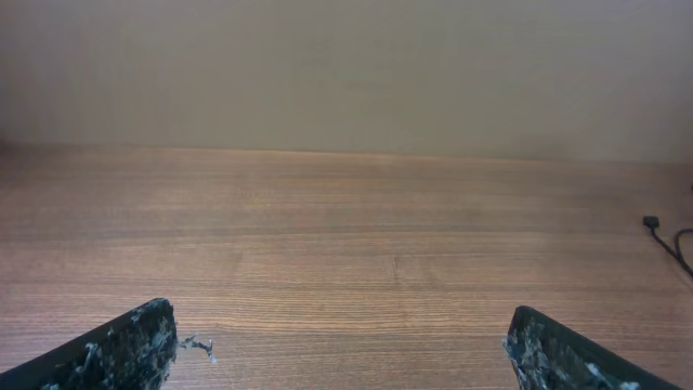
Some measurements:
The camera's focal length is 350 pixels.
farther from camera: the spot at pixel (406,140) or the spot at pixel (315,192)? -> the spot at pixel (406,140)
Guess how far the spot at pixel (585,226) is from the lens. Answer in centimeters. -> 45.7 cm
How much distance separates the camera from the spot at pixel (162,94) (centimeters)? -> 56.4 cm
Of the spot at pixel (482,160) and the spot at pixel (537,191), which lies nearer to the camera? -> the spot at pixel (537,191)
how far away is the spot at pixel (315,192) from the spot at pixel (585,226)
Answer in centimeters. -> 36.2 cm
